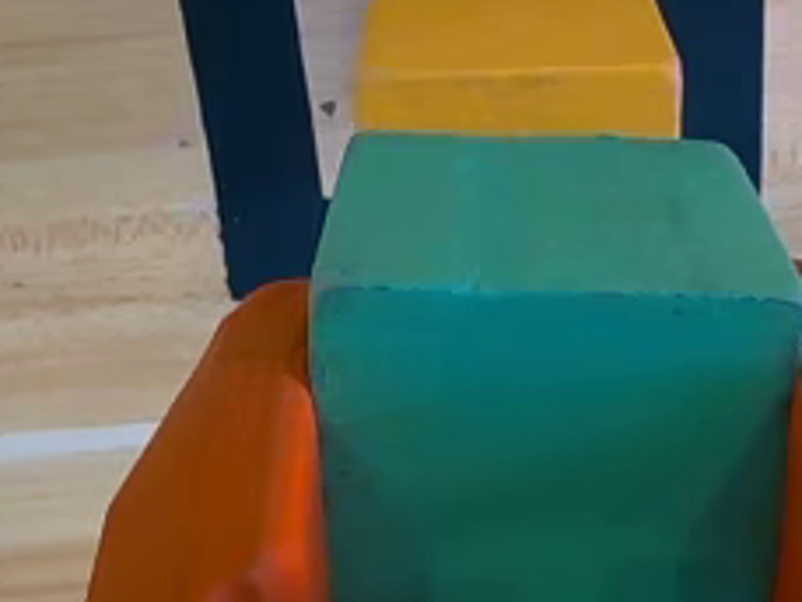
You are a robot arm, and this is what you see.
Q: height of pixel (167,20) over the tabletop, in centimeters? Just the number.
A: 0.0
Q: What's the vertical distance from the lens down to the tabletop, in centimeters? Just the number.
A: 23.3
